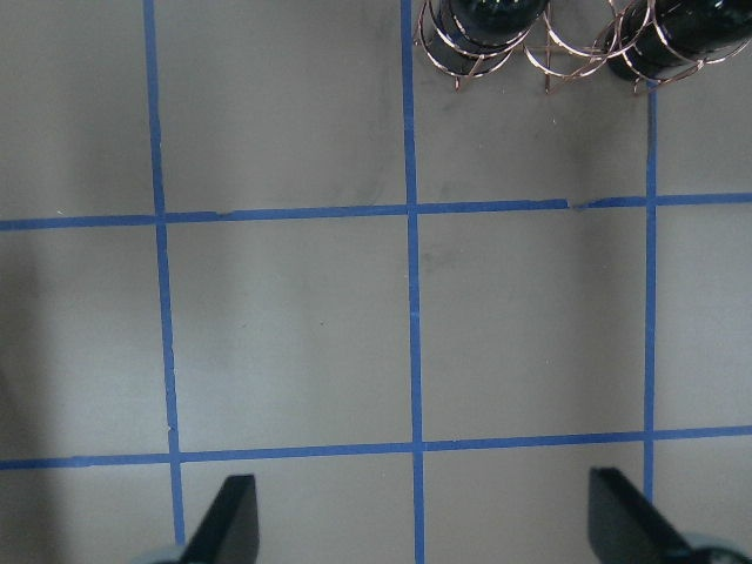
| hand lateral shift for the bottle seen at (698, 28) | Right by 21.4 centimetres |
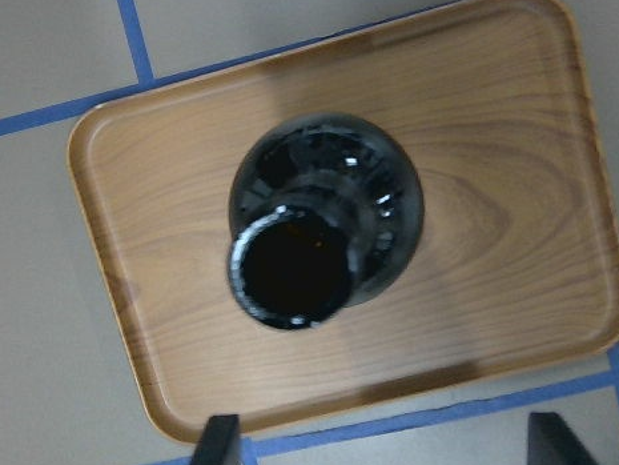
| hand lateral shift for the tray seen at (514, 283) | Right by 9.9 centimetres |
